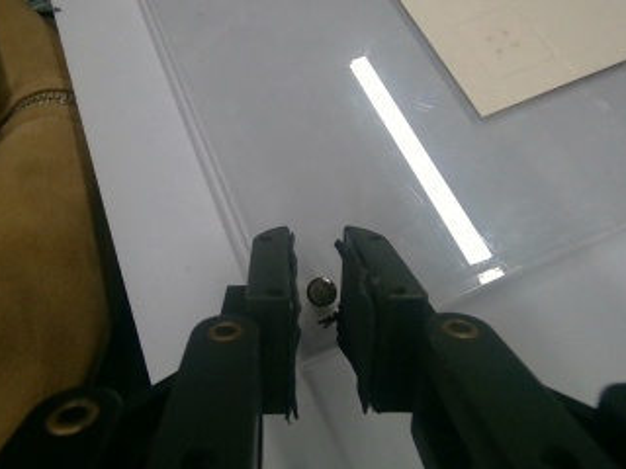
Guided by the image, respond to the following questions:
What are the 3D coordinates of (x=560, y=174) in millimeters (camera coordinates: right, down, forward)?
(76, -18, 138)

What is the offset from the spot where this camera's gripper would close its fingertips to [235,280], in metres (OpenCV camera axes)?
(-0.023, 0.005, 0.013)

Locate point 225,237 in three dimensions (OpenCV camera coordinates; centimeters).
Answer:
(-2.7, 0.1, 13.1)

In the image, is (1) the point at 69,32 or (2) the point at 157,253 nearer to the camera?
(2) the point at 157,253

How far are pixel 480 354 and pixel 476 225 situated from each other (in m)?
0.075

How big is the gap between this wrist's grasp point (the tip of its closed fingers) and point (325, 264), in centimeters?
0.4

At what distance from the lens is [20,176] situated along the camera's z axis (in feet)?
0.512

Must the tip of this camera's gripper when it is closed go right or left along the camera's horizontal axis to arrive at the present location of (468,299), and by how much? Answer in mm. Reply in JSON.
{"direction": "right", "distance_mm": 44}

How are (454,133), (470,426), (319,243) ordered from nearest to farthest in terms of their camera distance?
1. (470,426)
2. (319,243)
3. (454,133)

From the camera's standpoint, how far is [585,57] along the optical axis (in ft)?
0.499

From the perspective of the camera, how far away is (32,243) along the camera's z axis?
14.7 centimetres

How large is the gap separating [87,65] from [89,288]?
0.084 metres

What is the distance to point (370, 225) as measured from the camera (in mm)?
120

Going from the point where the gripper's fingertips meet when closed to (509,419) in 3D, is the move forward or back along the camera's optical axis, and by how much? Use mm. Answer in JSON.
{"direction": "back", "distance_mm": 60}

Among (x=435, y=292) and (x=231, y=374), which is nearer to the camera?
(x=231, y=374)

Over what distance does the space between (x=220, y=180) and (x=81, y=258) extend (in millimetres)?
66

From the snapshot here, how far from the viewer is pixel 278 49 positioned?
0.508ft

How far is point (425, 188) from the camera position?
13.6cm

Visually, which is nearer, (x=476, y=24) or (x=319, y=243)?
(x=319, y=243)

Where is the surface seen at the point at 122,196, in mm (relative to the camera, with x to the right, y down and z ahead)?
(-63, -13, 135)

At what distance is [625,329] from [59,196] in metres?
0.191

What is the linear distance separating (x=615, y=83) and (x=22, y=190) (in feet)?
0.703

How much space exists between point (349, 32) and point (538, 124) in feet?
0.238

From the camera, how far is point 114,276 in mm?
160

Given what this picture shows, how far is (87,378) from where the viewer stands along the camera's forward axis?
14.8cm

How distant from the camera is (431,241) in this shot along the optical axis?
0.131 metres

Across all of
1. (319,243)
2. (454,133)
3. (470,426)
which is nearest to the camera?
(470,426)
